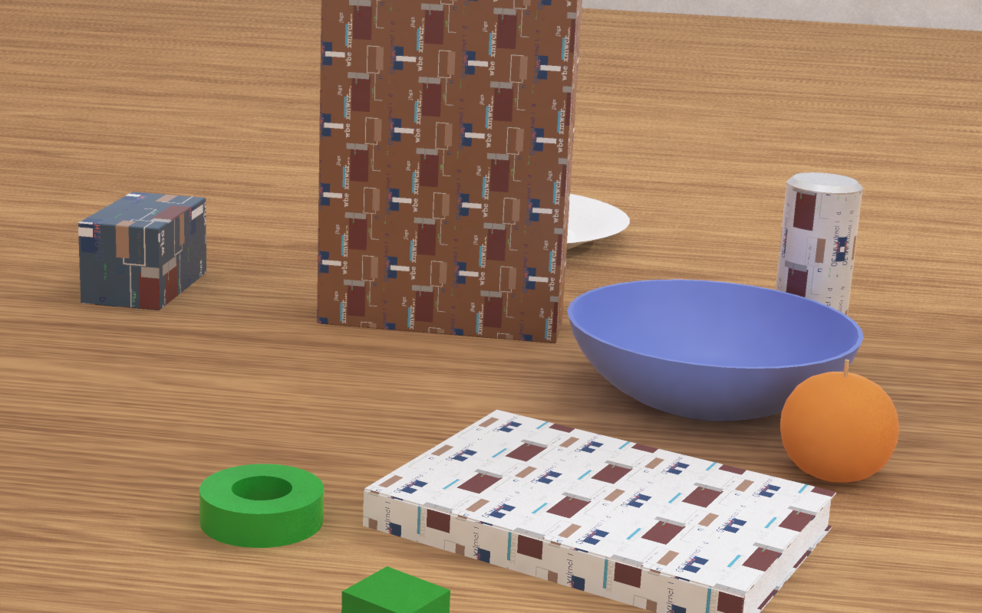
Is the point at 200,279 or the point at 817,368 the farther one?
the point at 200,279

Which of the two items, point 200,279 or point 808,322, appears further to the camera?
point 200,279

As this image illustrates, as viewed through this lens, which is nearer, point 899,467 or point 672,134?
point 899,467

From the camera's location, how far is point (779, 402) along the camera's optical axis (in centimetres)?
95.1

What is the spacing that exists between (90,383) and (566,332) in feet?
1.169

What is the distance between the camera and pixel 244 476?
2.694 ft

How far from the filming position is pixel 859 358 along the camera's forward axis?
1.128 meters

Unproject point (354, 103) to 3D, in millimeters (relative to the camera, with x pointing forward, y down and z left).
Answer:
(1094, -145, 98)

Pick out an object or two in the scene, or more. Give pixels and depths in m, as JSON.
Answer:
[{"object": "book", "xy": [604, 515], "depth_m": 0.790}, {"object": "bowl", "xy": [710, 339], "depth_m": 1.092}]

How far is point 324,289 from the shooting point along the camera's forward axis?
3.731ft

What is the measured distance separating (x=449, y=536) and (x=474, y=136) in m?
0.387

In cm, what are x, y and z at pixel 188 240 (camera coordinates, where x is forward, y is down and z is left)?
(121.0, -5.2, 24.0)

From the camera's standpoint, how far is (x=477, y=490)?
0.812 m

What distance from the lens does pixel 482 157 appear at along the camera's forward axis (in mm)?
1093

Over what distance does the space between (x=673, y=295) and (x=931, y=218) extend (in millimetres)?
586

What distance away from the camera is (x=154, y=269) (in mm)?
1149

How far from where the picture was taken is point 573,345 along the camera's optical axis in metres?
1.124

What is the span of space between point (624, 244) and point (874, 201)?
37.4 centimetres
